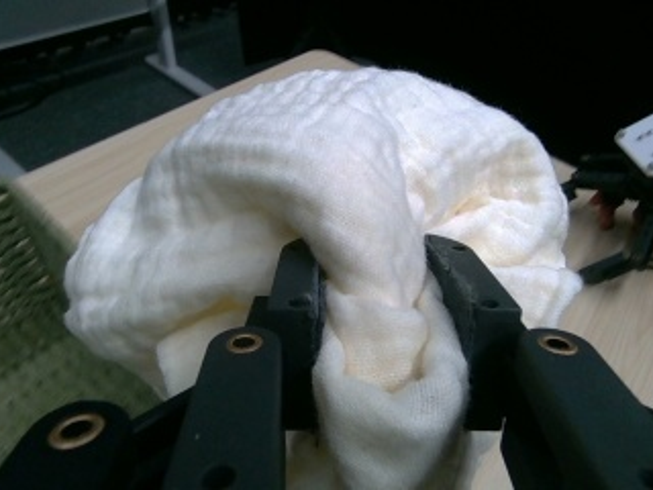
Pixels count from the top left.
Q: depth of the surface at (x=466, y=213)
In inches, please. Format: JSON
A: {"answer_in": 5.1}
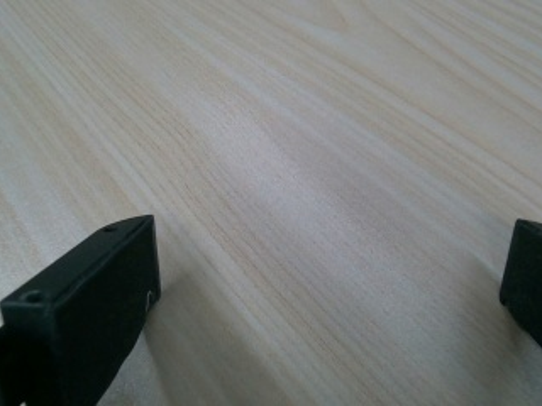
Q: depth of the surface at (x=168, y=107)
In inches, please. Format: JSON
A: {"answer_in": 5.2}
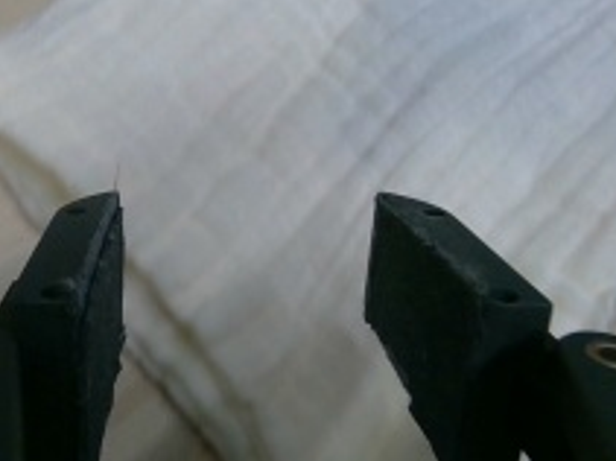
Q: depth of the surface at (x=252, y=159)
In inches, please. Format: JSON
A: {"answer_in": 5.7}
